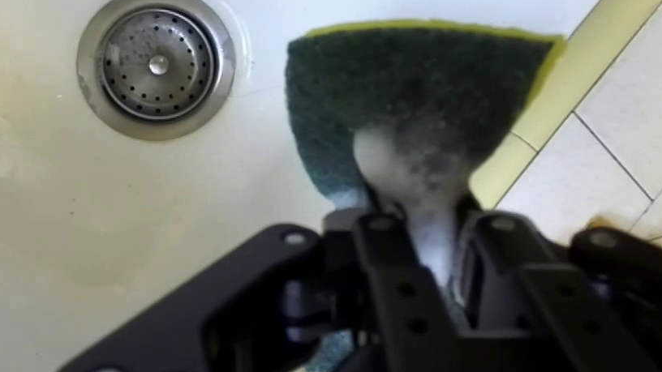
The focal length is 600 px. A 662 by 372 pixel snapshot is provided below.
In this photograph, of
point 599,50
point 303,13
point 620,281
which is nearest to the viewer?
point 620,281

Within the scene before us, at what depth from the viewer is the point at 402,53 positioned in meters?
0.14

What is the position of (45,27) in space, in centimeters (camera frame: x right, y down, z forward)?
(-18.9, -10.5, 37.7)

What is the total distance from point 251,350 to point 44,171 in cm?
34.5

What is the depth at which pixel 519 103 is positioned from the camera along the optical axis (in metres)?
0.15

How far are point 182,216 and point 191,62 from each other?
12.2 centimetres

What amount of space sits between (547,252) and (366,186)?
0.05 metres

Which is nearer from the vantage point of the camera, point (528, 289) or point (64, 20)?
point (528, 289)

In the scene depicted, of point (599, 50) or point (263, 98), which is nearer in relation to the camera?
point (599, 50)

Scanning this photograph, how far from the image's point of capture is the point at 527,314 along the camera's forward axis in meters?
0.11

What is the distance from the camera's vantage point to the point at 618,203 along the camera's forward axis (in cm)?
39.6

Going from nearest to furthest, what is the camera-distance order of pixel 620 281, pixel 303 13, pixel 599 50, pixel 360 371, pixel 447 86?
1. pixel 360 371
2. pixel 620 281
3. pixel 447 86
4. pixel 599 50
5. pixel 303 13

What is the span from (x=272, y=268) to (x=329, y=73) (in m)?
0.06

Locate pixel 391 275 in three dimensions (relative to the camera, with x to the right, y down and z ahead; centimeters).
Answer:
(1.0, 1.6, 10.6)

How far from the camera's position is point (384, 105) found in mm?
149

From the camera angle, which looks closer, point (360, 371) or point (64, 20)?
point (360, 371)

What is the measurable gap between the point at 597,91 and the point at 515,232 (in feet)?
0.85

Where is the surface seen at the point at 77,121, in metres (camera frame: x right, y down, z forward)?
(-0.178, -0.045, 0.407)

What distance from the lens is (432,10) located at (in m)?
0.45

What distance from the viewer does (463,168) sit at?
0.15 m

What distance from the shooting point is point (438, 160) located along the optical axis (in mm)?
152

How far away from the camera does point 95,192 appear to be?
0.43 meters
